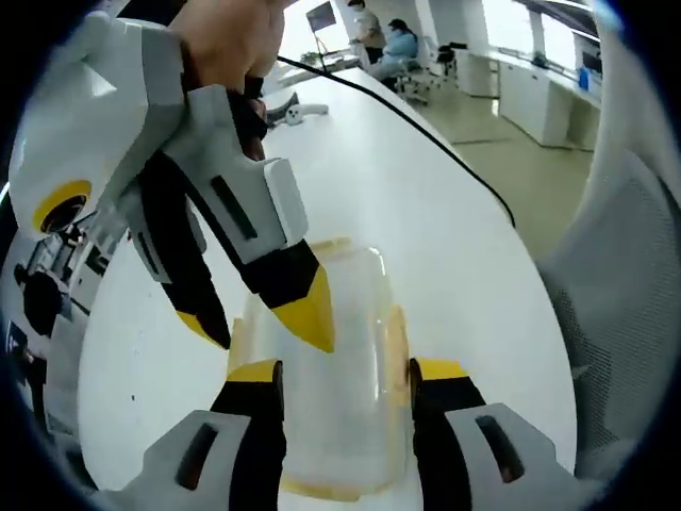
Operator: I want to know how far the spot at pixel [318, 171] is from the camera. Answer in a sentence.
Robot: In camera coordinates, the spot at pixel [318, 171] has a depth of 37.4 cm.
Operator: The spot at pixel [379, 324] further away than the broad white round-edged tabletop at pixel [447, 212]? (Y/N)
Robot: N.
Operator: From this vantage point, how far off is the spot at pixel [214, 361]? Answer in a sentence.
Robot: From the viewpoint of this photo, the spot at pixel [214, 361] is 21.0 cm away.
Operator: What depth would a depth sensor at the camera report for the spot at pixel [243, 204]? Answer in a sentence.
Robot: Relative to the camera, the spot at pixel [243, 204] sits at a depth of 7.3 cm.
